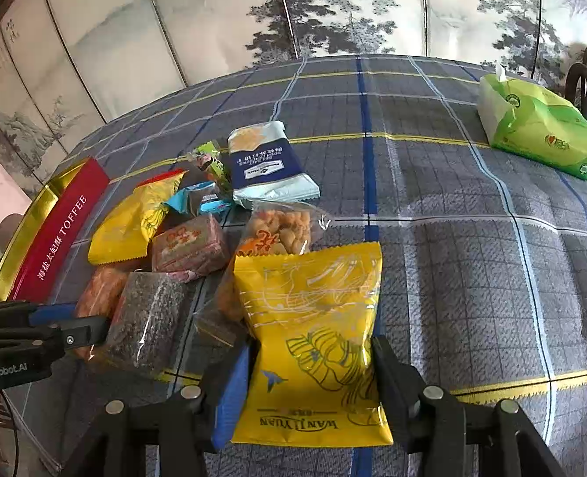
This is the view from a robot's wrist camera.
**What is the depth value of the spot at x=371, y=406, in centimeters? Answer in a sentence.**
Relative to the camera, the spot at x=371, y=406 sits at a depth of 8.4cm.

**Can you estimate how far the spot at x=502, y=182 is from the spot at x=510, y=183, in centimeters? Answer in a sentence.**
A straight line from the spot at x=510, y=183 to the spot at x=502, y=182 would be 1.5cm long.

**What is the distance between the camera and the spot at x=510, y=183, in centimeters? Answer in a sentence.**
The camera is separated from the spot at x=510, y=183 by 16.1cm.

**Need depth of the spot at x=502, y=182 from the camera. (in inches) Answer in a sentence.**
The distance between the lens and the spot at x=502, y=182 is 6.2in.

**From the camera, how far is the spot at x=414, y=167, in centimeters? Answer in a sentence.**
Relative to the camera, the spot at x=414, y=167 sits at a depth of 19.4cm.

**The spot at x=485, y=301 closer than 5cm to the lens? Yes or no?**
no

